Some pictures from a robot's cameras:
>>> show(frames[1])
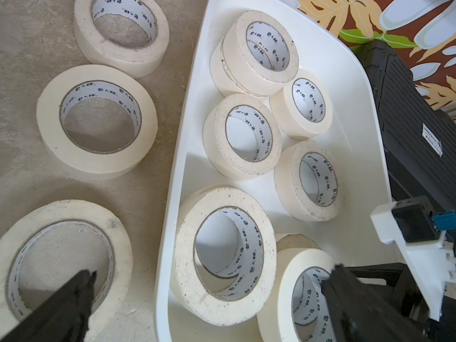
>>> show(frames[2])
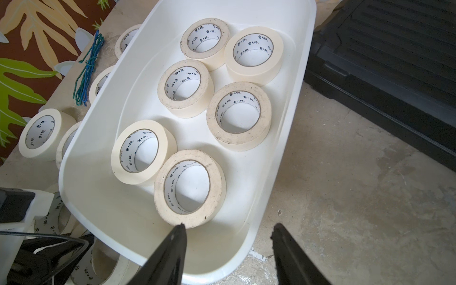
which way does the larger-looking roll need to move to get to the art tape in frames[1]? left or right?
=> Right
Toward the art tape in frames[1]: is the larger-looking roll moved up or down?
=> Up
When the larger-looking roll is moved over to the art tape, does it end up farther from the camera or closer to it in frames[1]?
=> Farther
